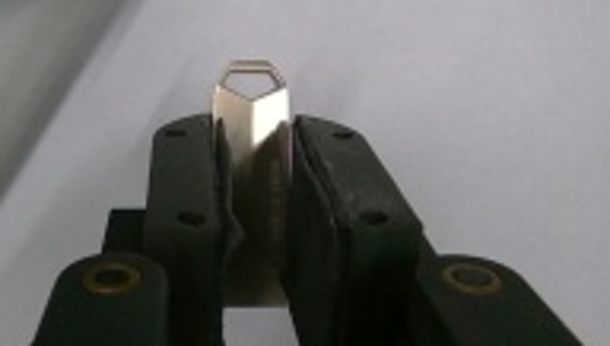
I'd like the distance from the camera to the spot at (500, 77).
0.144 metres
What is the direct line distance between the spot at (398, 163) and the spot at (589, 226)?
0.041 metres
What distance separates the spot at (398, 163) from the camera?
0.139 metres
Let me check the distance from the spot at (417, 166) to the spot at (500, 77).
0.025 metres
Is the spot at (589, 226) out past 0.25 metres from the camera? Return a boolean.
False
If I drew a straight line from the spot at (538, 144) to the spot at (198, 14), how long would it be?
0.072 metres
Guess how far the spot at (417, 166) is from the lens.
0.140 metres
